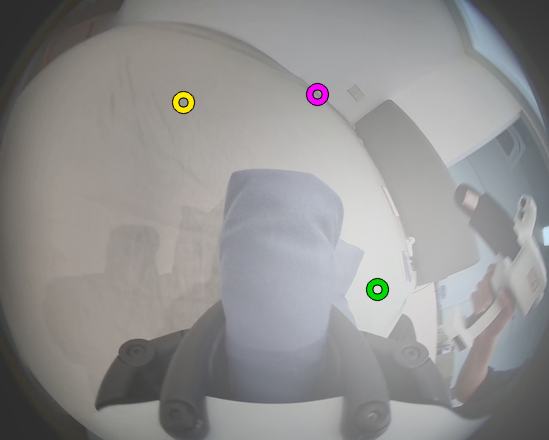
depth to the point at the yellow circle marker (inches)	7.2
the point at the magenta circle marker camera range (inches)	37.2
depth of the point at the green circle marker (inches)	13.0
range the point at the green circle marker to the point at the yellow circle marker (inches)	21.8
